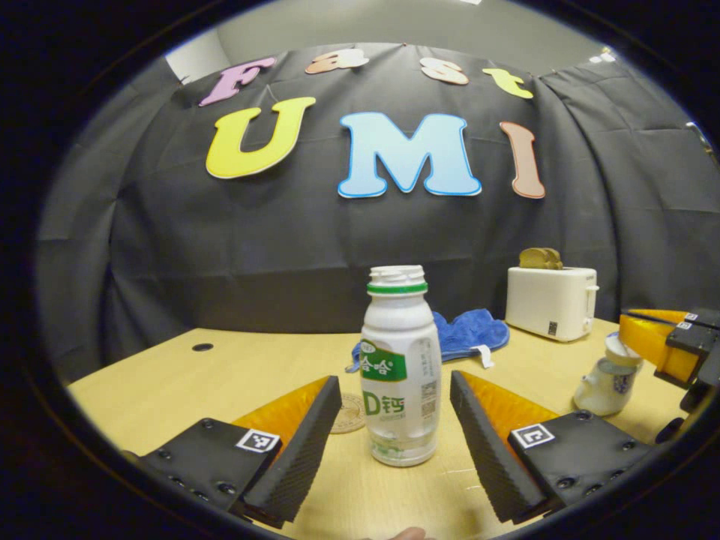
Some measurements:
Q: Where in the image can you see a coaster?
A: (348, 414)
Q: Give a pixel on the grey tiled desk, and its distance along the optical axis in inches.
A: This photo doesn't show any grey tiled desk.
